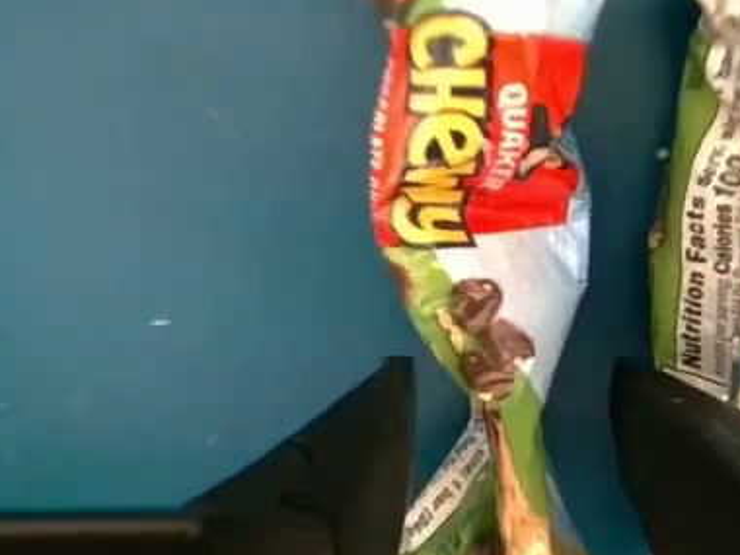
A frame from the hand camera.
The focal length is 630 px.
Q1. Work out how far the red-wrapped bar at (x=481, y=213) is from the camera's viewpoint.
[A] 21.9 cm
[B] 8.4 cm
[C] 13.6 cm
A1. B

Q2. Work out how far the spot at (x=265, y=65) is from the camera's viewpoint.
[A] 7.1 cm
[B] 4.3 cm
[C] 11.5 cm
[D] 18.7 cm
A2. C

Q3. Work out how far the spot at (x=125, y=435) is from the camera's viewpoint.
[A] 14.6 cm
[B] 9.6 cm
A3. A

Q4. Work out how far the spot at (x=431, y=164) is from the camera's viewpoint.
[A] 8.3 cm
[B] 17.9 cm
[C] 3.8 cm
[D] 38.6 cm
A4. A

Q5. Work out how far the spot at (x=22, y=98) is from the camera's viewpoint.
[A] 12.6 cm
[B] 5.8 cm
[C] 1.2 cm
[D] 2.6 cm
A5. A

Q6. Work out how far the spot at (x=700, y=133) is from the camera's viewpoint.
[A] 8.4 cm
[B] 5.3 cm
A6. A

